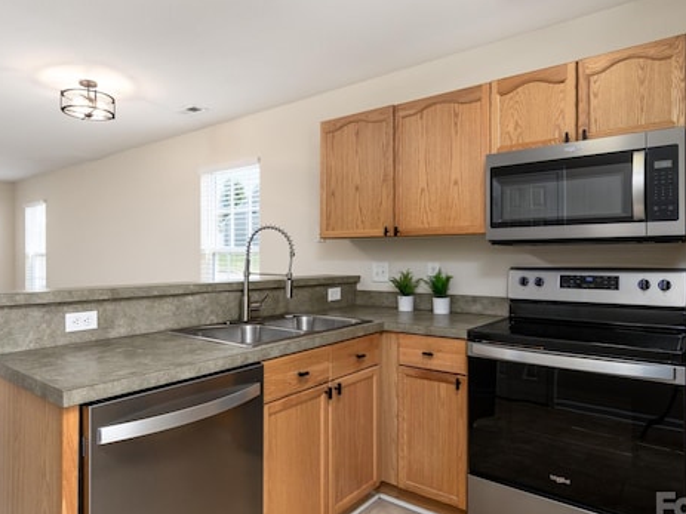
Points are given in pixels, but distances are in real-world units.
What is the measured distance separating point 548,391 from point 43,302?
1.98m

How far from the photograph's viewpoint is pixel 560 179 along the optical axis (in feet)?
6.65

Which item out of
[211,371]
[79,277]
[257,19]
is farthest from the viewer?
[79,277]

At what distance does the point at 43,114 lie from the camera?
12.6 ft

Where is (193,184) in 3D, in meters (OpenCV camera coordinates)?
(-1.51, -0.73, 4.40)

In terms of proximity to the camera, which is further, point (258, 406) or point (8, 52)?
point (8, 52)

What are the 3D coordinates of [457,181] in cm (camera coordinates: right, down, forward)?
(61, -40, 237)

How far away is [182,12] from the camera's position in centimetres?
229

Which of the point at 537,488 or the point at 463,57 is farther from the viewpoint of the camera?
the point at 463,57

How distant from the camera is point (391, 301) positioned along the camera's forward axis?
298 centimetres

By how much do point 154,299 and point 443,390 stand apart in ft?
4.62

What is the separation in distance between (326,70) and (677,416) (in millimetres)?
2668

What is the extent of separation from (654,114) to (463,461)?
173 cm

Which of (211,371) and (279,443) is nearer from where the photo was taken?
(211,371)

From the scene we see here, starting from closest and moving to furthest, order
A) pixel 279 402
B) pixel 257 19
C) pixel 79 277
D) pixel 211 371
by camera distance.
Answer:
pixel 211 371 < pixel 279 402 < pixel 257 19 < pixel 79 277

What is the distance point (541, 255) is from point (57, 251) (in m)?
6.45

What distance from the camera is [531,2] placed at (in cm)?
222

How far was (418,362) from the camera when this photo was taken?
2.20 meters

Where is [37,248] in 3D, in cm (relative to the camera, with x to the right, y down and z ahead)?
(-485, -14, 689)

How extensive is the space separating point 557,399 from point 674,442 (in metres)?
0.38

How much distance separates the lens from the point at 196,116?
396 cm

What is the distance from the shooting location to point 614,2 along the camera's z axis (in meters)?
2.25

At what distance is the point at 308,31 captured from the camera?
2.49 meters
